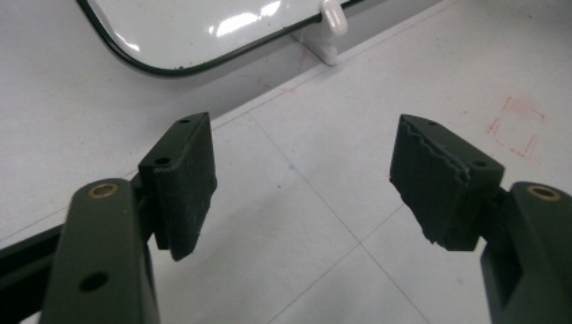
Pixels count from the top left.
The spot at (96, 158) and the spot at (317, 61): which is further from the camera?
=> the spot at (317, 61)
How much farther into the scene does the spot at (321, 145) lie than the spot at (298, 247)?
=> about 2.9 cm
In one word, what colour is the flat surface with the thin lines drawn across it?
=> White
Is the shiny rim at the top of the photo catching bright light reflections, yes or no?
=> Yes
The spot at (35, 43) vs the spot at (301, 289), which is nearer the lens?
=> the spot at (301, 289)
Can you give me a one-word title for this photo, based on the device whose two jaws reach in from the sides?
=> Gripper
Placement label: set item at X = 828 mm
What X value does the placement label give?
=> 828 mm
